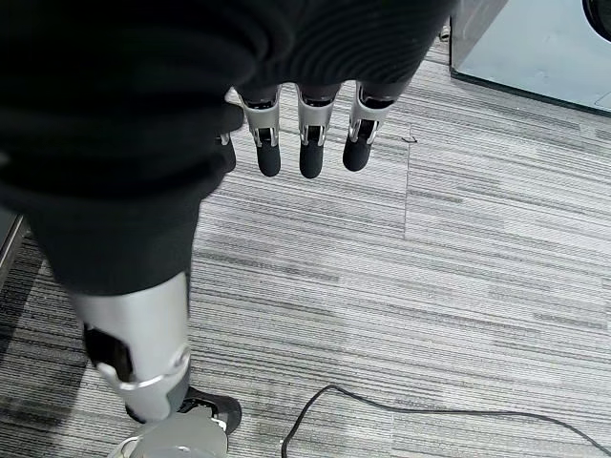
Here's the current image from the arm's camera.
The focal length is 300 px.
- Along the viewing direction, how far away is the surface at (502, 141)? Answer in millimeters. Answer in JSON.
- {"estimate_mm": 736}
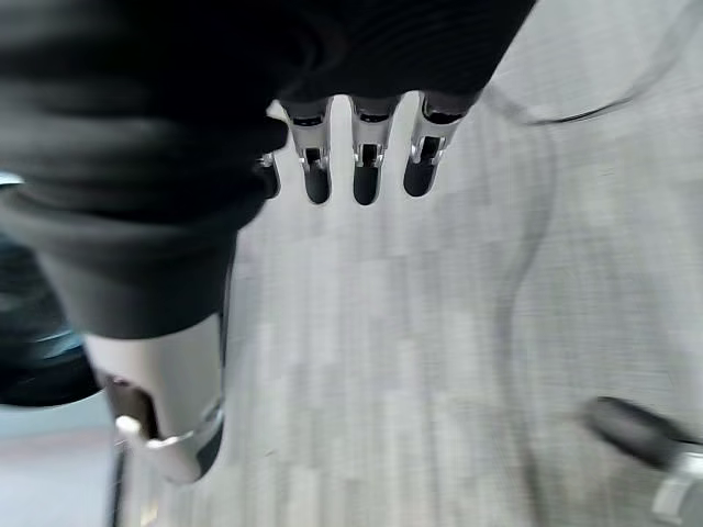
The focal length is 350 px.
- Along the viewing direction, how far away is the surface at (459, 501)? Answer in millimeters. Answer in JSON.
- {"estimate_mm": 587}
